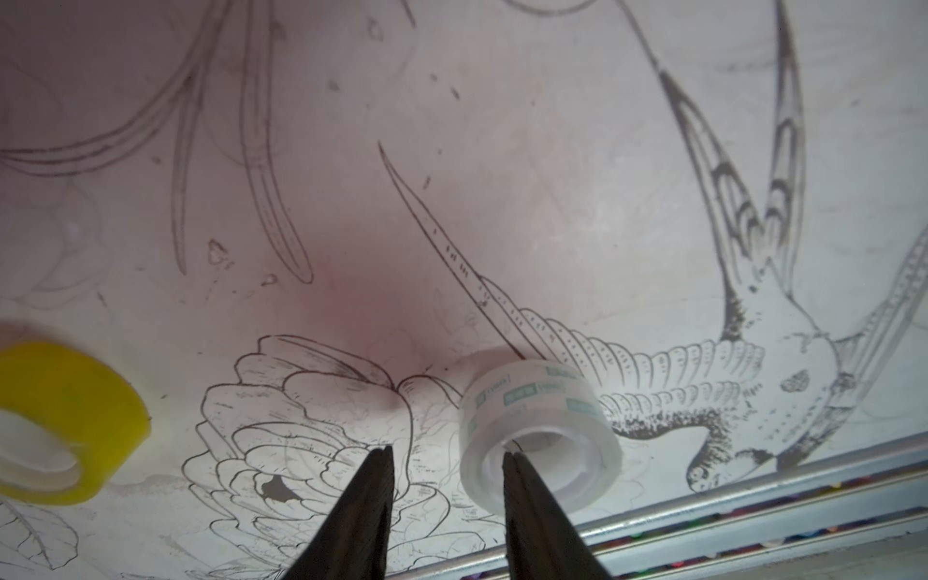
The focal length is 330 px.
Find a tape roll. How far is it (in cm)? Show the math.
Location: (72, 413)
Edge pixels: (75, 351), (75, 502)
Size in the image = 502 - 351 = 151 px
Physical size ≈ 4.6 cm
Depth = focal length × physical size / size in the image = 330 × 4.6 / 151 = 10.1 cm
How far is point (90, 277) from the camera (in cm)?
8.7
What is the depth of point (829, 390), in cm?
10.5
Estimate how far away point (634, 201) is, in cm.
7.8
